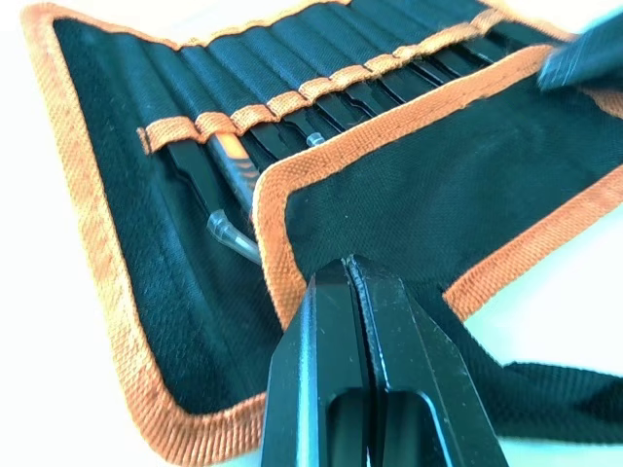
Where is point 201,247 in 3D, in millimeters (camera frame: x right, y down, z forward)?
(-31, 4, 106)

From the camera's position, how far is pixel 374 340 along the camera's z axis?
64 millimetres

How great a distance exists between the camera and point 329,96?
15.1 cm

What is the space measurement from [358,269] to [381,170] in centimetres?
4.6

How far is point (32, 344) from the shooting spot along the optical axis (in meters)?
0.094

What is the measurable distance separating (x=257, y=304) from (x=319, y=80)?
0.331 ft

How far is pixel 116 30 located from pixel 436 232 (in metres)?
0.157

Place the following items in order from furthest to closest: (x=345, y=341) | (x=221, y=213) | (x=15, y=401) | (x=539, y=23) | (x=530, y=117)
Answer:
(x=539, y=23) > (x=530, y=117) > (x=221, y=213) > (x=15, y=401) > (x=345, y=341)

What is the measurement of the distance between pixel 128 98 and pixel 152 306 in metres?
0.083

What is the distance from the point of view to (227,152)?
129 millimetres

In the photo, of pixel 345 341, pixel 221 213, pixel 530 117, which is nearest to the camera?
pixel 345 341

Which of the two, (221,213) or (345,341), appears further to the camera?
(221,213)

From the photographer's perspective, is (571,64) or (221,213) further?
(571,64)

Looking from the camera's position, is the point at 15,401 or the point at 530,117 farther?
the point at 530,117

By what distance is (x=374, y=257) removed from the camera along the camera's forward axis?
10.6 cm

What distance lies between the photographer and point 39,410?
0.278 feet

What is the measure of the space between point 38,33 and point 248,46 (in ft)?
0.269

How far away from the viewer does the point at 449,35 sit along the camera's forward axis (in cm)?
17.5

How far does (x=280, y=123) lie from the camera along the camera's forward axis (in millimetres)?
143

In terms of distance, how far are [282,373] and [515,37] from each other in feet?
0.612

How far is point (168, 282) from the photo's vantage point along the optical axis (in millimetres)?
97

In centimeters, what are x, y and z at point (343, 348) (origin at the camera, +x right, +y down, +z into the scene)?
(0.5, 1.9, 6.3)

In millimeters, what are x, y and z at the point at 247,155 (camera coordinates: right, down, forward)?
(-22, -27, 130)
